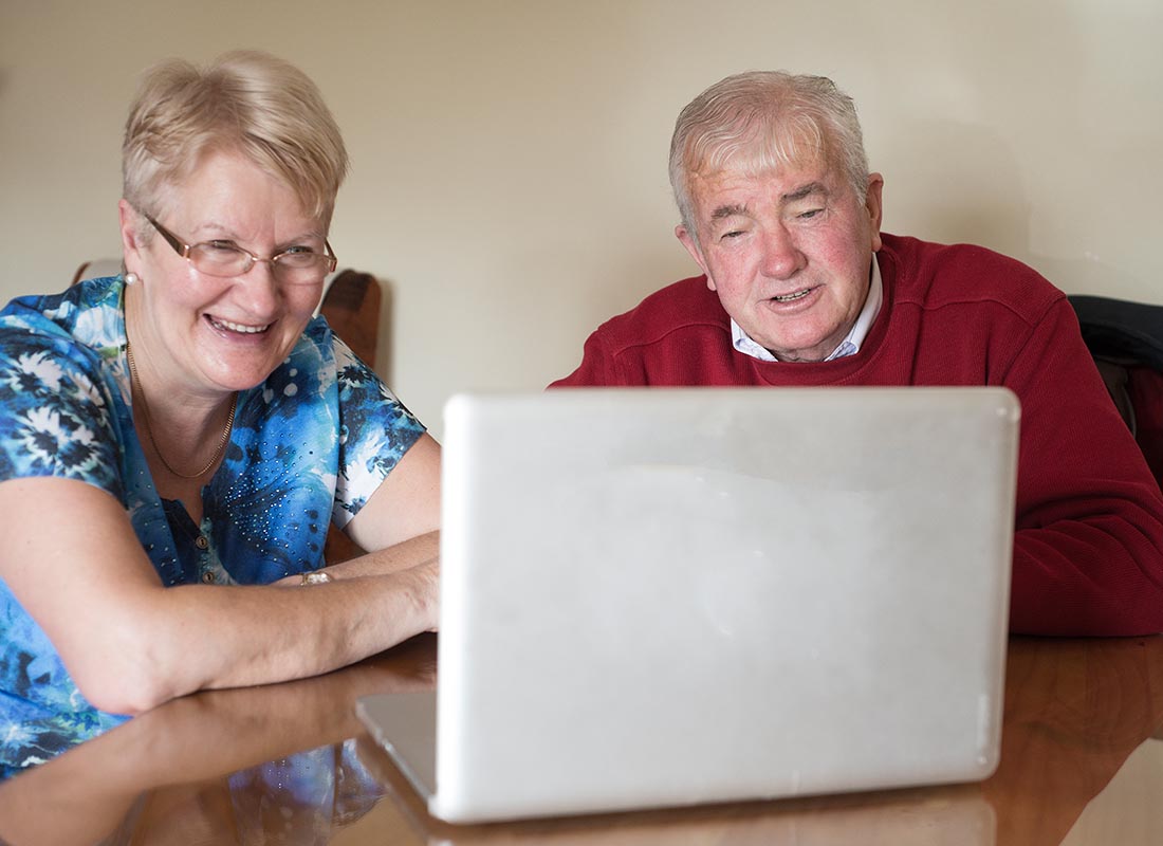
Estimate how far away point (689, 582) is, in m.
0.710
